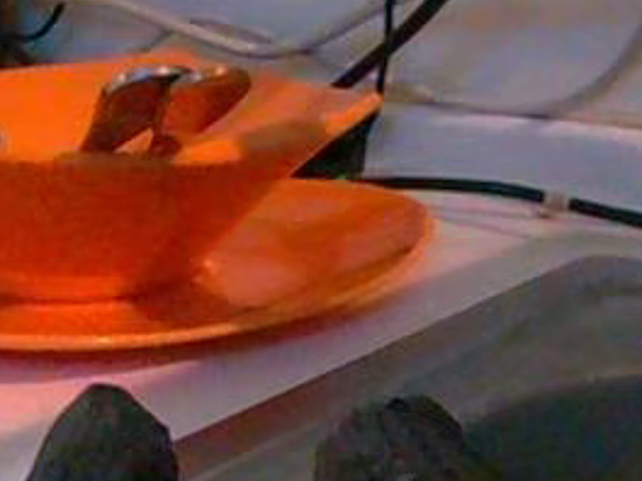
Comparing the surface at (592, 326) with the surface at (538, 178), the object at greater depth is the surface at (538, 178).
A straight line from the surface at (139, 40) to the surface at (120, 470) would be 51 cm long.
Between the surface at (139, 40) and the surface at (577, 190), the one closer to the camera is the surface at (577, 190).
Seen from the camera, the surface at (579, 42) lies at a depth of 43 cm.
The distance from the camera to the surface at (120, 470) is 9 cm.
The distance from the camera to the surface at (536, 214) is 42 cm.
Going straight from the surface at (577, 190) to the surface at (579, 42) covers 6 cm.
